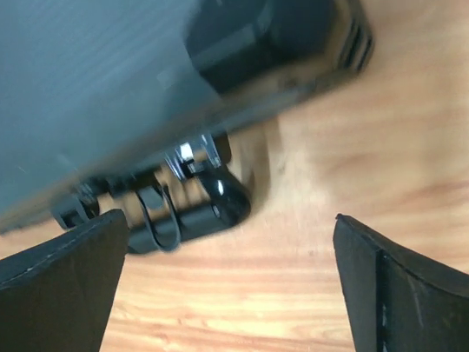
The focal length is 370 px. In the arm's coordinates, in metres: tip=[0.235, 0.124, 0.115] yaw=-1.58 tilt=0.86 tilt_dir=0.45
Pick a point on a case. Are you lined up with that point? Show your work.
Case: pixel (72, 76)
Where the gripper would land if it went straight down: (306, 185)
Gap right in the picture ~ -0.077 m
Gap up in the picture ~ 0.061 m
Picture right, in the arm's axes = (cos(yaw), sin(yaw)) = (cos(-1.58), sin(-1.58)) = (-0.009, -1.000)
Picture up, in the arm's axes = (-sin(yaw), cos(yaw)) = (1.000, -0.009)
Move = gap right * picture right + gap up * picture up = -0.077 * (-0.009, -1.000) + 0.061 * (1.000, -0.009) = (0.062, 0.076) m
New position = tip + move = (0.235, 0.124) + (0.062, 0.076) = (0.297, 0.200) m
Distance to move = sqrt(0.062**2 + 0.076**2) = 0.098 m
Lined up (within 0.02 m)? 0.098 >= 0.02, so no
